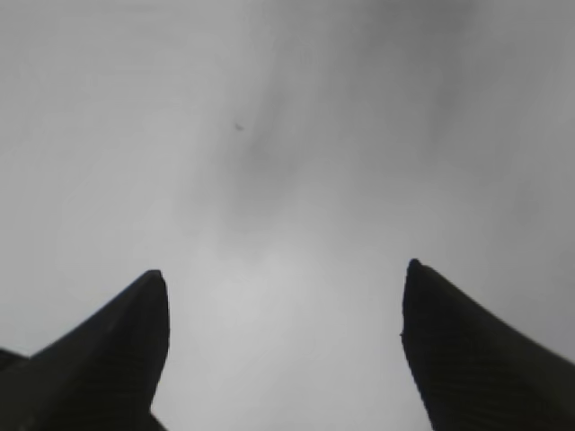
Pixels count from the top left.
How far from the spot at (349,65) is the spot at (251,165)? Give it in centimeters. 6.1 centimetres
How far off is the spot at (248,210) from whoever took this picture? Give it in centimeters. 20.2 centimetres
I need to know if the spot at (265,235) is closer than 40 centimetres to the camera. yep
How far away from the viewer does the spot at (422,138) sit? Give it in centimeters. 19.3 centimetres
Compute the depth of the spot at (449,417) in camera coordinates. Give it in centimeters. 9.2 centimetres
